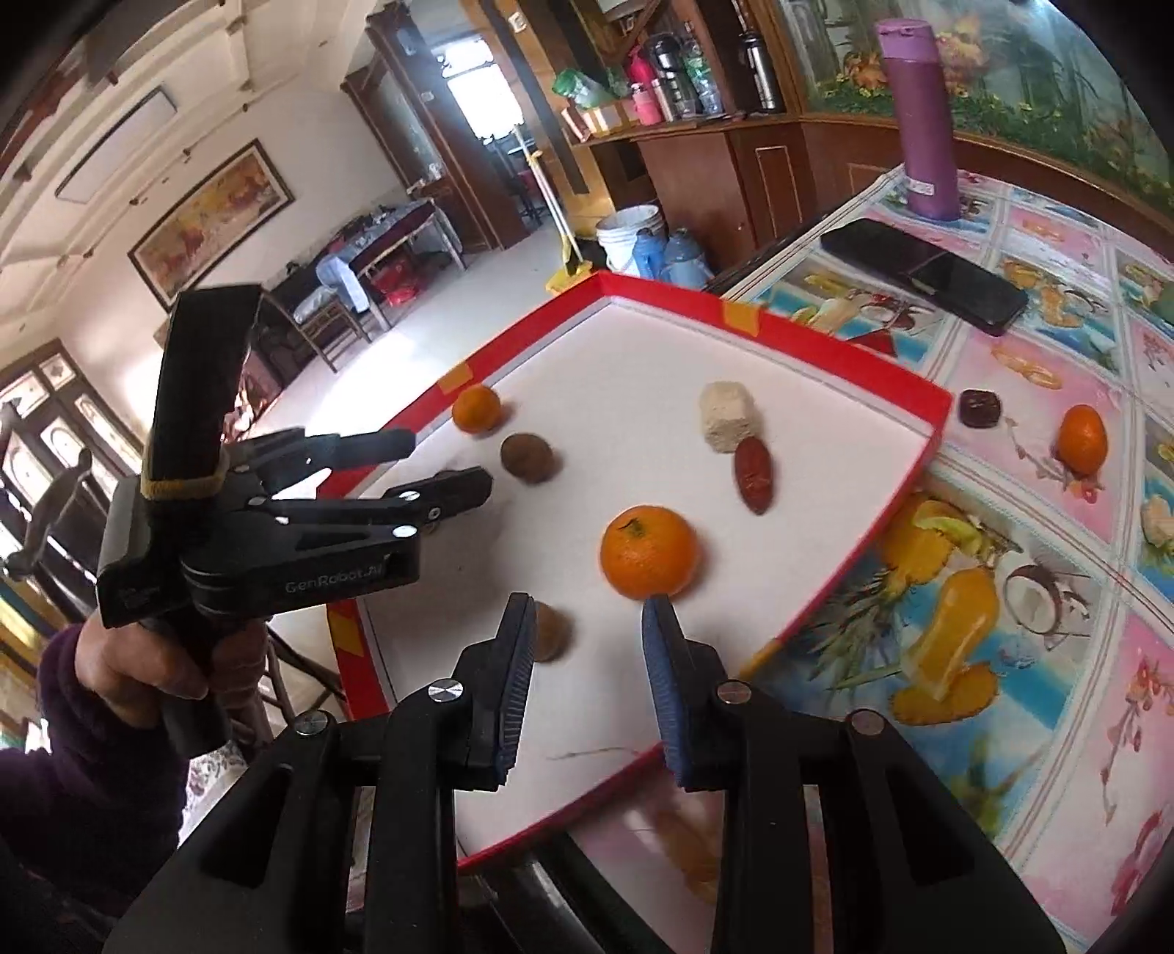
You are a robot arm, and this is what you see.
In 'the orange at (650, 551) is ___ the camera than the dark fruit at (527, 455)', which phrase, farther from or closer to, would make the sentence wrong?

farther from

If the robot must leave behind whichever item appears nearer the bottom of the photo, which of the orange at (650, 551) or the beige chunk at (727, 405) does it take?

the beige chunk

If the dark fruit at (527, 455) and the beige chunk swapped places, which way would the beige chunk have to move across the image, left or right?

left

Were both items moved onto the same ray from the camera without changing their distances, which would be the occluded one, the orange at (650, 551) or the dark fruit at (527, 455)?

the dark fruit

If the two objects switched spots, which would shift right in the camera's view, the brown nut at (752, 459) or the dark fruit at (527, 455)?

the dark fruit

